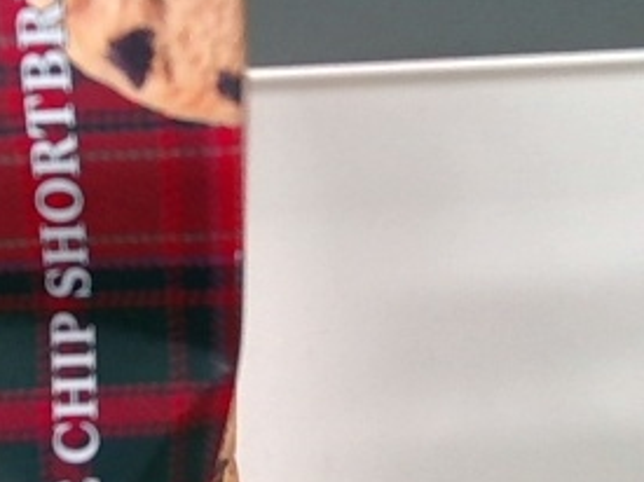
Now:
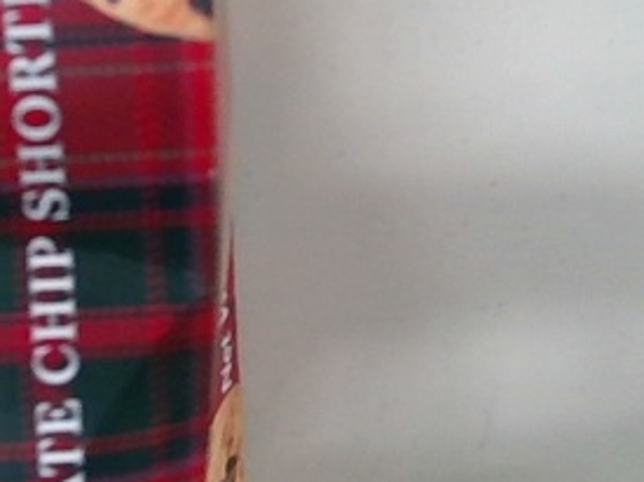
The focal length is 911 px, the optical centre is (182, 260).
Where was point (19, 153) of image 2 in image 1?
moved
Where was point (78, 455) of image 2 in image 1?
moved
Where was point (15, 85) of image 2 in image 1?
moved
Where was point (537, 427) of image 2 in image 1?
[343, 457]
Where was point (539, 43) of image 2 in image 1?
[331, 255]
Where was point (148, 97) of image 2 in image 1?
moved
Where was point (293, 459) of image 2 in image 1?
hidden
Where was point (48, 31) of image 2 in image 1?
moved
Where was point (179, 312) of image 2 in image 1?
moved
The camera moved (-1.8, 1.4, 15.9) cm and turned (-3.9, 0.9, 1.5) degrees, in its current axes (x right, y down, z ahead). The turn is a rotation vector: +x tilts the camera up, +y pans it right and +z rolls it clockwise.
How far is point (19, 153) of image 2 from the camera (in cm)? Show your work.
Same point in image 1: it moved, so can't triangulate
Depth ≈ 7.4 cm
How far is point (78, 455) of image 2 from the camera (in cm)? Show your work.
Same point in image 1: it moved, so can't triangulate
Depth ≈ 8.1 cm
